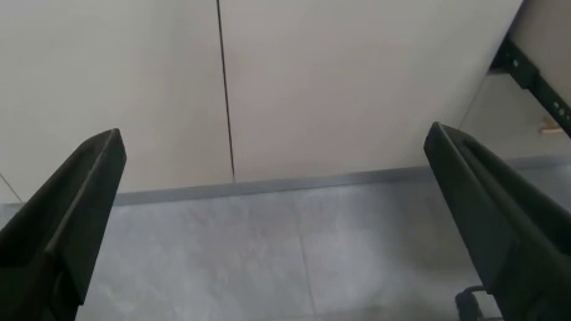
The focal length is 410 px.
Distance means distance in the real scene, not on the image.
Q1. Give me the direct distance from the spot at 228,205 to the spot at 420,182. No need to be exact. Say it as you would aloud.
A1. four hundred forty-six millimetres

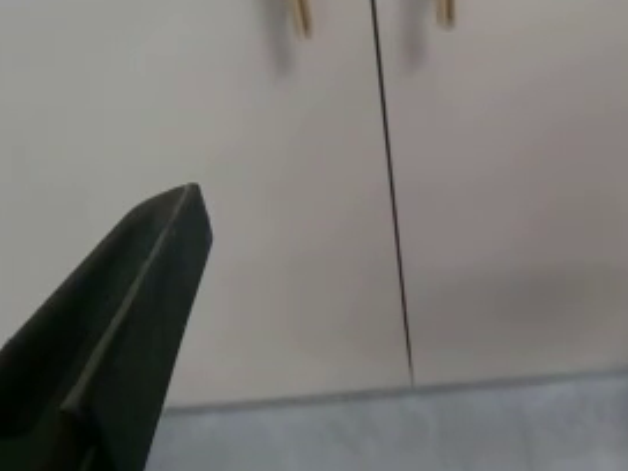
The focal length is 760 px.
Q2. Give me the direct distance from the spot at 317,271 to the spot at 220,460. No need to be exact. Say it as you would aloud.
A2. three hundred eighty-six millimetres

